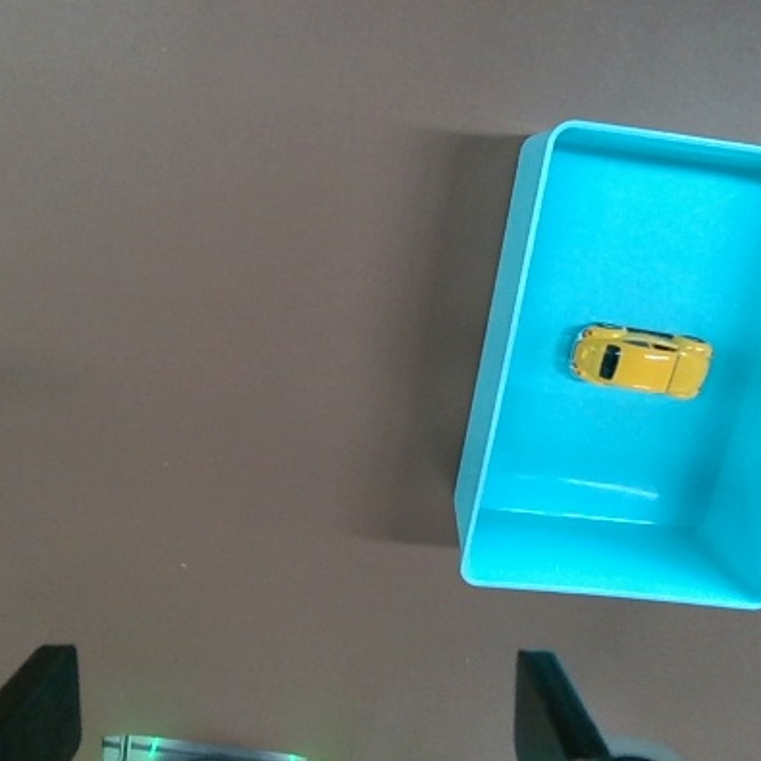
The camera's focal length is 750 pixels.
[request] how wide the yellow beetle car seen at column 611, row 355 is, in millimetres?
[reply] 47 millimetres
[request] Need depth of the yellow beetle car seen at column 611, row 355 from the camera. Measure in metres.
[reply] 0.56 metres
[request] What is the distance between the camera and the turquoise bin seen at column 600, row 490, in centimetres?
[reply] 63 centimetres
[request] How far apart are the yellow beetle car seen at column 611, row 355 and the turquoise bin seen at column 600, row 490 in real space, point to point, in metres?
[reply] 0.13 metres
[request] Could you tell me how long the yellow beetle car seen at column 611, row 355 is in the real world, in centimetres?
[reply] 10 centimetres
